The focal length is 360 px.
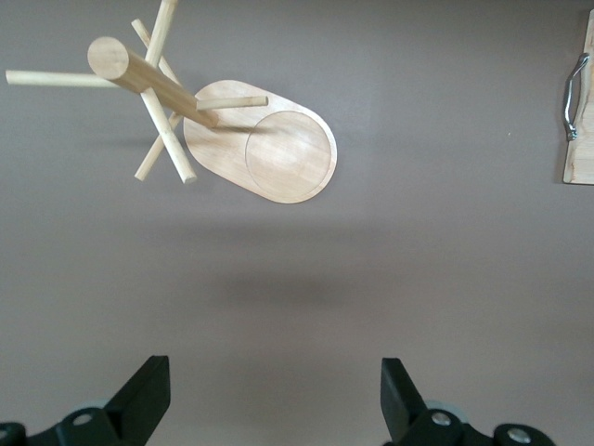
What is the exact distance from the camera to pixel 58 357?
0.55m

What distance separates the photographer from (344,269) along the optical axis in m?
0.54

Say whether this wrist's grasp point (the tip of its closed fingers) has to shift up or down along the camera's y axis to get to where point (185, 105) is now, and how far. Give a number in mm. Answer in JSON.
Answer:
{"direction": "up", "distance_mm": 178}

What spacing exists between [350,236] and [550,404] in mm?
441

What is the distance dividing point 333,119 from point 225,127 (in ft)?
0.49

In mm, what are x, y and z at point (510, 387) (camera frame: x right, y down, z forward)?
(342, 261, 578)

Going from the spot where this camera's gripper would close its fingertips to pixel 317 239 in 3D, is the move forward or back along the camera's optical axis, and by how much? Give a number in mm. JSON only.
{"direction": "forward", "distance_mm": 363}

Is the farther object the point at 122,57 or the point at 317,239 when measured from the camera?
the point at 317,239

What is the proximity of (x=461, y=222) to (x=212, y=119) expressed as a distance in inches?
15.00

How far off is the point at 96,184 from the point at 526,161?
24.34 inches

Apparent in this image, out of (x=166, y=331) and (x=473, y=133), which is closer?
(x=473, y=133)

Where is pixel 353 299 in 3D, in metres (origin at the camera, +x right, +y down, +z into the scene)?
(0.081, 0.110, 0.544)

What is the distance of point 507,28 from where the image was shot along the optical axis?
1.602 ft

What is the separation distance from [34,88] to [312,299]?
0.48 m

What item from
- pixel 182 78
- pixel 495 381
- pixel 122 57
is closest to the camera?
pixel 122 57

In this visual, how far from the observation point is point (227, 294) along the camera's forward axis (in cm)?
53.7

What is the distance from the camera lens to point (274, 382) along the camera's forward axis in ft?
1.85

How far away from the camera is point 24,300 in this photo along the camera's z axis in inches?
20.82

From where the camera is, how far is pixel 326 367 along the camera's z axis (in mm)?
561

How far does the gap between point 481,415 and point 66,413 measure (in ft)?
2.18

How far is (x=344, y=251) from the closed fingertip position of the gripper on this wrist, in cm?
37.6

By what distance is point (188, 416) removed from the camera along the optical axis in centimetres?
56.9

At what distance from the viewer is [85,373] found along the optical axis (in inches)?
21.71

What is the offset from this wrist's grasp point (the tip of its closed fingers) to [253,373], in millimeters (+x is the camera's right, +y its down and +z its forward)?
(-61, 165, 395)

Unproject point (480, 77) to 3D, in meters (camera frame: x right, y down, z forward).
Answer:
(0.251, -0.208, 0.497)

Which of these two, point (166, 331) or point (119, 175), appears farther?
point (166, 331)

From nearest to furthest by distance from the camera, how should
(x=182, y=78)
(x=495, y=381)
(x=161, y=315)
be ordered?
(x=182, y=78), (x=161, y=315), (x=495, y=381)
